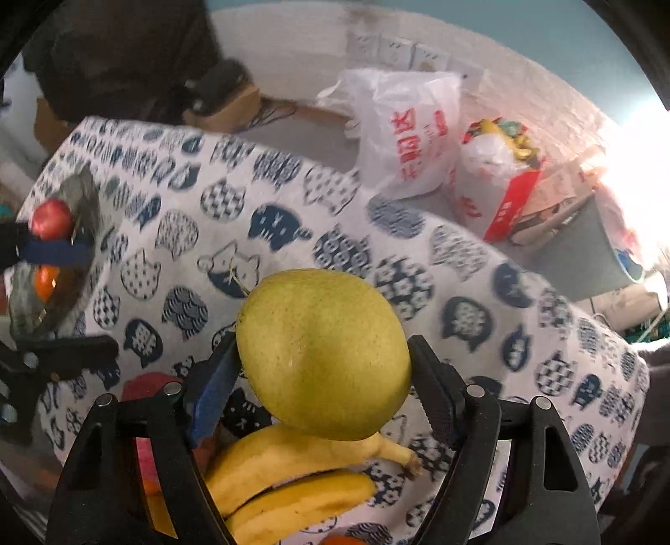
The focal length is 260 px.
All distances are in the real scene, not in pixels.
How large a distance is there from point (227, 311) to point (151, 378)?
0.237ft

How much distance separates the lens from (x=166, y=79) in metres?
0.539

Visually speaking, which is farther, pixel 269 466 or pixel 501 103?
pixel 501 103

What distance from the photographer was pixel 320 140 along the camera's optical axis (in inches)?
28.17

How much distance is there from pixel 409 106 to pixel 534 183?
0.980 feet

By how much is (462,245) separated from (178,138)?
0.295m

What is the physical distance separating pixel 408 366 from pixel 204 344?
5.41 inches

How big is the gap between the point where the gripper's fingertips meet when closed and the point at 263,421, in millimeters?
81

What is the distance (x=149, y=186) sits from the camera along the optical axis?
0.216 metres

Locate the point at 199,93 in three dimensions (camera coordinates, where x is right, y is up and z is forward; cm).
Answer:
(-37.6, 53.7, 57.9)

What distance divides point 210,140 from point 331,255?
164 mm

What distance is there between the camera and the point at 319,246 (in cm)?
17.8

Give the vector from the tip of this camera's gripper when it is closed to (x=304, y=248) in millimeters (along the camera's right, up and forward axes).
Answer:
(-15, 52, 50)

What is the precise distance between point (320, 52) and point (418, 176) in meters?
0.444

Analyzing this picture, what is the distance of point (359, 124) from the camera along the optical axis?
0.552m

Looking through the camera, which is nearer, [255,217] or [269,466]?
[269,466]

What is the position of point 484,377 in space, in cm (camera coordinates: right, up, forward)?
(10.7, -7.1, 13.7)

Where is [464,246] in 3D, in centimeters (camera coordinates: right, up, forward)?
(9.7, 1.7, 16.0)

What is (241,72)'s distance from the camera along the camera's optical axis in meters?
0.659

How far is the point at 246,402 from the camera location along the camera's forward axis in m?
0.154

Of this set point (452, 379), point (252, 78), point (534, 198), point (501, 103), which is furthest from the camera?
point (252, 78)

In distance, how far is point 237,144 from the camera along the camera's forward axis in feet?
0.662

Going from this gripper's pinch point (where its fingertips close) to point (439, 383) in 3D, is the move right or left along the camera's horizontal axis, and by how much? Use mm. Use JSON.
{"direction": "right", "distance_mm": 38}

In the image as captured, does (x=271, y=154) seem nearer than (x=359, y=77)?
Yes

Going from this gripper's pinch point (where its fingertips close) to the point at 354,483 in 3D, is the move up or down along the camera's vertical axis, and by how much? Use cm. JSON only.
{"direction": "down", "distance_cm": 9.2}

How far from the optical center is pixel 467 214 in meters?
0.484

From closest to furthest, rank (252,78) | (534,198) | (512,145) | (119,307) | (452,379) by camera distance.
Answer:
(452,379)
(119,307)
(512,145)
(534,198)
(252,78)
